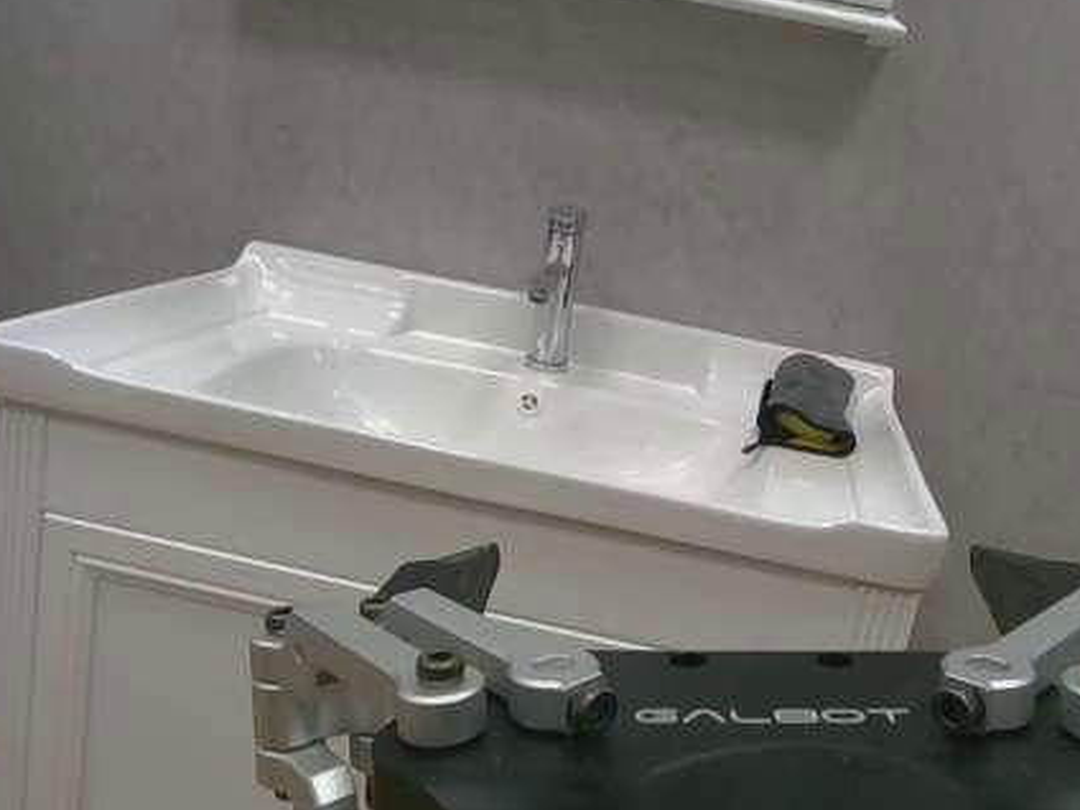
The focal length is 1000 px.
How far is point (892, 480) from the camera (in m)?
0.90
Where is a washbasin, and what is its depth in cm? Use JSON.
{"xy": [362, 368], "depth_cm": 110.3}
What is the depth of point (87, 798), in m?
0.88
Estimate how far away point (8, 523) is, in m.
0.82
